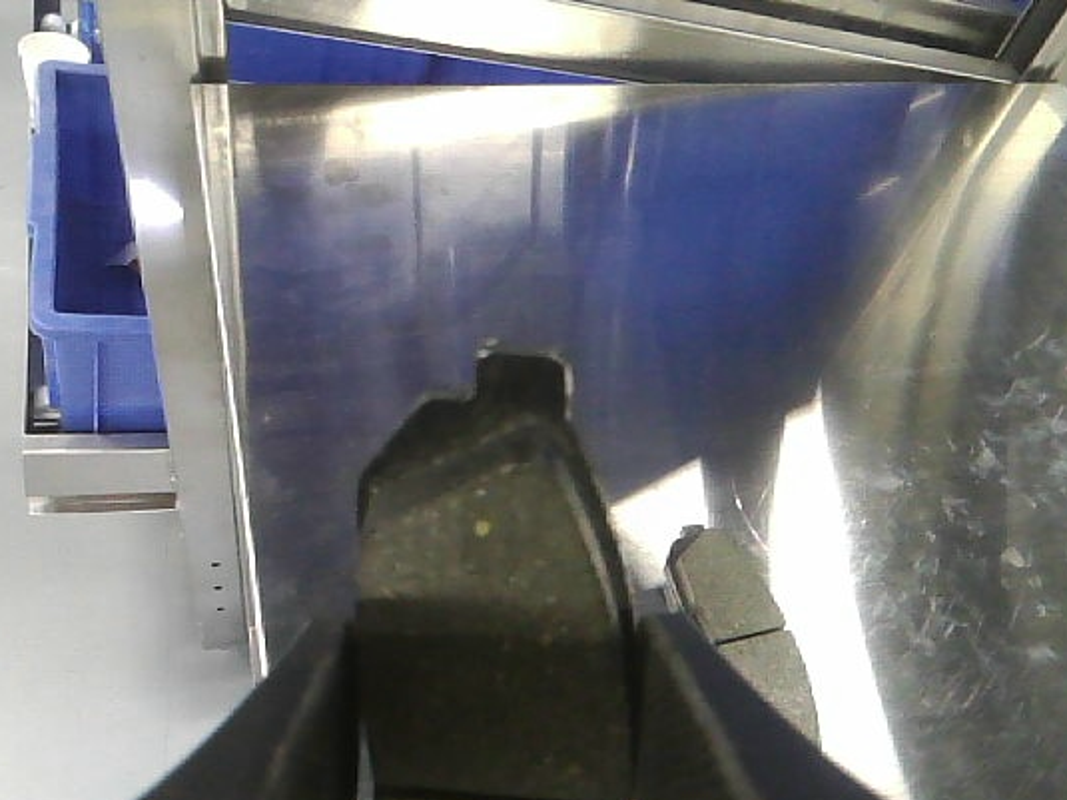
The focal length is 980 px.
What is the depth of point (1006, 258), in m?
0.576
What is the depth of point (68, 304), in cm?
84.7
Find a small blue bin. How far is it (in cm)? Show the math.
Position in the image: (78, 198)
Edges: (46, 64), (108, 432)
Size in the image = sqrt((108 - 46)^2 + (432 - 64)^2) = 373 px
Physical size ≈ 35.8 cm
Depth = focal length * physical size / size in the image = 980 * 35.8 / 373 = 94.1 cm
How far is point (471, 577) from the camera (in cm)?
11.1
